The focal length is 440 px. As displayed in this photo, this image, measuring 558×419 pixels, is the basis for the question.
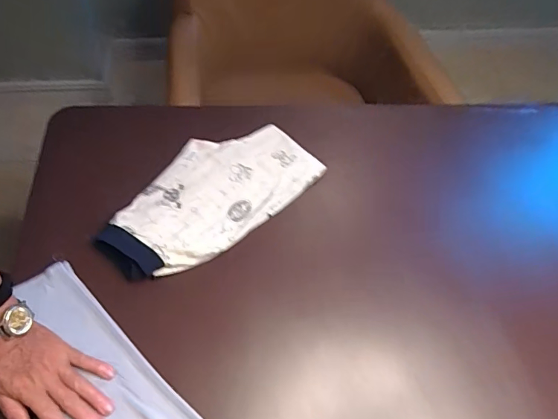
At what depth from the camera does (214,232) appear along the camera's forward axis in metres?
0.67

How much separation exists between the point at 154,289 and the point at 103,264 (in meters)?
0.09

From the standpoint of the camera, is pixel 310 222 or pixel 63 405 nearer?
pixel 63 405

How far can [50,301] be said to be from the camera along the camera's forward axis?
0.58 metres

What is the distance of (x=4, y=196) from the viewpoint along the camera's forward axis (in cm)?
171.7

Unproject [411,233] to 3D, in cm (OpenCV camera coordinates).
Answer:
(30.6, 6.2, 111.5)

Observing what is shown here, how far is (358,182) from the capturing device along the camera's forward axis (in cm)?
106.3

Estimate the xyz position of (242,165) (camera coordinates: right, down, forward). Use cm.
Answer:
(-6.5, -7.2, 75.2)

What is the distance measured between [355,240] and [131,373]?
0.73 metres

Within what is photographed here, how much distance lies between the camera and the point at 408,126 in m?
0.95

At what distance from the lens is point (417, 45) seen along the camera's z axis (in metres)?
1.35

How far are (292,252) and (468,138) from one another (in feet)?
1.55

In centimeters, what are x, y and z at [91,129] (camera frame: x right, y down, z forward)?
(-36.6, -15.4, 82.9)

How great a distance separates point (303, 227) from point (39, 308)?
0.70m

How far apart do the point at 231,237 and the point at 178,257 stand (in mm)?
90

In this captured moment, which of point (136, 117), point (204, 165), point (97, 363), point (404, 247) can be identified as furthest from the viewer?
point (404, 247)

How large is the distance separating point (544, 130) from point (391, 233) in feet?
1.16

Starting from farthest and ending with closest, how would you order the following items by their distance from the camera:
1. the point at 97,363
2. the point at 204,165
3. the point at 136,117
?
the point at 136,117 > the point at 204,165 > the point at 97,363

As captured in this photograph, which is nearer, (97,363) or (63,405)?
(63,405)

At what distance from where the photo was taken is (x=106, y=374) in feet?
1.71

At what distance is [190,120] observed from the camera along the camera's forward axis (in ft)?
2.73

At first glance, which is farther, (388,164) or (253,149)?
(388,164)

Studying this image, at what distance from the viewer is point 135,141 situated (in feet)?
2.79
